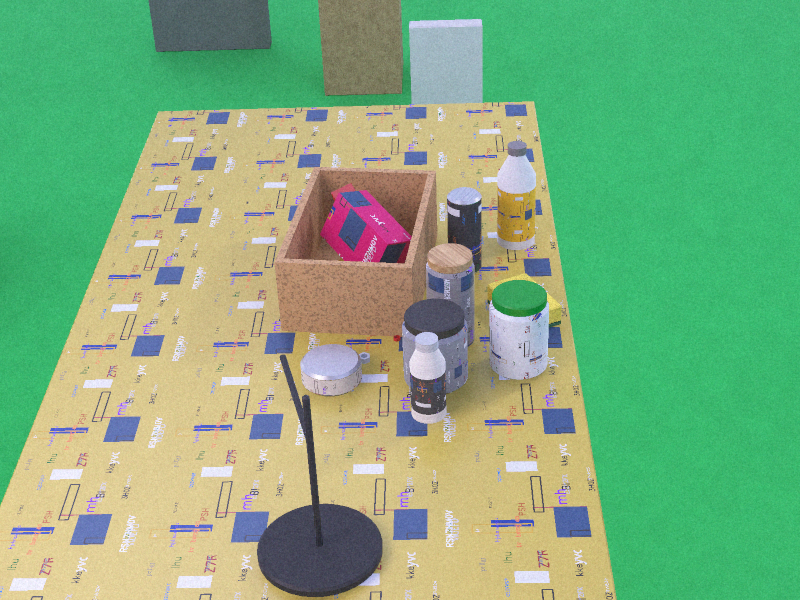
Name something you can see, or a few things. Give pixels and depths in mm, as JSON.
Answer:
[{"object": "bottle", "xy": [516, 199], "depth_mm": 2080}]

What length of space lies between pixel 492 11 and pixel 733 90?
3.924ft

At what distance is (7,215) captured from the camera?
4.152 metres

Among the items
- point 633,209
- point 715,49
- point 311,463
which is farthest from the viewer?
point 715,49

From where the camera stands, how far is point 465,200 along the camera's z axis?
1.999m

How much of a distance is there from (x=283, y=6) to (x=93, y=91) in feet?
3.478

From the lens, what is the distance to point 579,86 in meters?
4.822

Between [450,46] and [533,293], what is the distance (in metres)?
2.055

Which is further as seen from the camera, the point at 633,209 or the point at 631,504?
the point at 633,209

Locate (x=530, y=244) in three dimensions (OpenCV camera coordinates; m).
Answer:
(0.212, -0.090, 2.136)

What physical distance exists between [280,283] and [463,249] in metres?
0.275

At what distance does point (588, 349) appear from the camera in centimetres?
342.6

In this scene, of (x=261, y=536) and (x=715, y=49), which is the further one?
(x=715, y=49)

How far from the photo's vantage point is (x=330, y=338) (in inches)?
76.30

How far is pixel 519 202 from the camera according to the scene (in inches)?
82.00

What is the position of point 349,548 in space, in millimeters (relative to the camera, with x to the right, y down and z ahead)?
(-60, 293, 1546)

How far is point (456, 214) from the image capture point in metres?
2.009

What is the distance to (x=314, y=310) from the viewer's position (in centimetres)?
193.1
